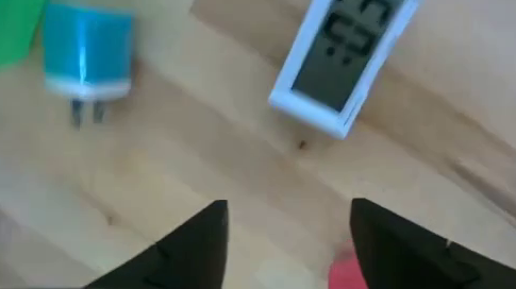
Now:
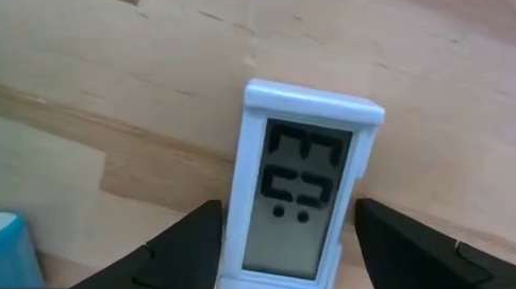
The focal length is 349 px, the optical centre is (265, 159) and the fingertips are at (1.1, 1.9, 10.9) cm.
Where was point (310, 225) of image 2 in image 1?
[350, 69]
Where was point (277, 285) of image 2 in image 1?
[312, 106]
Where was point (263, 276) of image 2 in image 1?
[304, 97]
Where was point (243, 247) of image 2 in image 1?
[297, 71]
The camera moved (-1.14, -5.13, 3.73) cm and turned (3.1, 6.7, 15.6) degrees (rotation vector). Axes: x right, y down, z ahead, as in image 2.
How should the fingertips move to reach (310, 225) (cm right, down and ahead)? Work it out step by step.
Same point in image 1: (350, 69)
Lens distortion: small
With the camera's turn undone = (350, 69) rotated by (-3.1, -6.7, -15.6) degrees = (284, 77)
Shift in y = 77 − 225 = -148 px
Pixels from centre = 77 − 159 = -82 px
Depth = (focal length × move down − pixels from centre × move ahead) ÷ shift = (349 × (-5.13) − (-82) × 3.73) ÷ (-148) = (-1790.37 − (-305.86)) ÷ (-148) = -1484.51 ÷ (-148) = 10.0 cm
Right of the camera = (x − centre x) × depth ÷ focal length = (310 − 265) × 10.0 ÷ 349 = 1.3 cm
Down from the camera = (y − centre y) × depth ÷ focal length = (225 − 159) × 10.0 ÷ 349 = 1.9 cm
From the fingertips = (right, down, depth) − fingertips = (1.3, 1.9, 10.0) − (1.1, 1.9, 10.9) = (0.2, 0.0, -0.9) cm
Would closing now pinch that exact spot? yes
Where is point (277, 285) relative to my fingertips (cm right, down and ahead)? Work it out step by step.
Same point in image 1: (312, 106)
Lens distortion: small
With the camera's turn undone = (312, 106) rotated by (-3.1, -6.7, -15.6) degrees = (258, 120)
Shift in y = 120 − 285 = -165 px
Pixels from centre = 120 − 159 = -39 px
Depth = (focal length × move down − pixels from centre × move ahead) ÷ shift = (349 × (-5.13) − (-39) × 3.73) ÷ (-165) = (-1790.37 − (-145.47)) ÷ (-165) = -1644.9 ÷ (-165) = 10.0 cm
Right of the camera = (x − centre x) × depth ÷ focal length = (277 − 265) × 10.0 ÷ 349 = 0.3 cm
Down from the camera = (y − centre y) × depth ÷ focal length = (285 − 159) × 10.0 ÷ 349 = 3.6 cm
From the fingertips = (right, down, depth) − fingertips = (0.3, 3.6, 10.0) − (1.1, 1.9, 10.9) = (-0.8, 1.7, -0.9) cm
Would closing now pinch that exact spot? maybe
